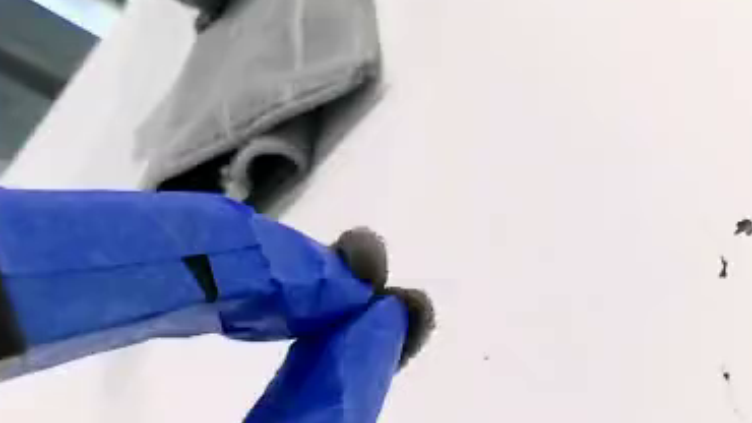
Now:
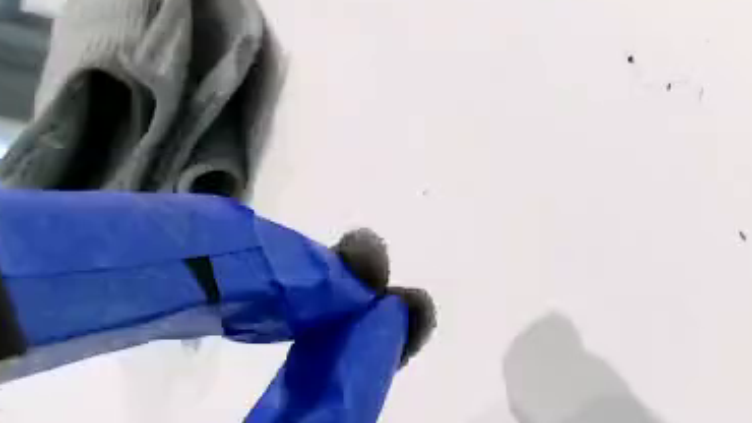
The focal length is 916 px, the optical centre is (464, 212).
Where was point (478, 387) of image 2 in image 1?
out of view
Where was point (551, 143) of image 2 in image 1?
[622, 400]
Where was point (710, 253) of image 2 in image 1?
out of view
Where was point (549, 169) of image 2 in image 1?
[612, 422]
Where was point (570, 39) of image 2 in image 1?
[673, 320]
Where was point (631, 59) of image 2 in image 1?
[722, 375]
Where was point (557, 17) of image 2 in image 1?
[669, 292]
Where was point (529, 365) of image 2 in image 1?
out of view
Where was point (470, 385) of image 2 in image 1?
out of view
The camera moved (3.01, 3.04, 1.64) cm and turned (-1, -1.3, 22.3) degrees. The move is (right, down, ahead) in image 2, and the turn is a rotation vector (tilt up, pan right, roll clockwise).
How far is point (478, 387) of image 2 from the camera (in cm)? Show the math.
In image 1: out of view, so can't triangulate
Depth by eye ~ 17.0 cm
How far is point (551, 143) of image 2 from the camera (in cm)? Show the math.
In image 1: (622, 400)
Lens distortion: small
Corrected for the turn = (622, 400) rotated by (1, 1.3, -22.3) degrees = (699, 307)
Shift in y = 307 - 143 = 164 px
Pixels from centre = 307 - 212 = 95 px
Depth = (focal length * move down - pixels from centre * move ahead) / shift = (916 * 3.04 - 95 * 1.64) / 164 = (2784.64 - 155.8) / 164 = 2628.84 / 164 = 16.0 cm
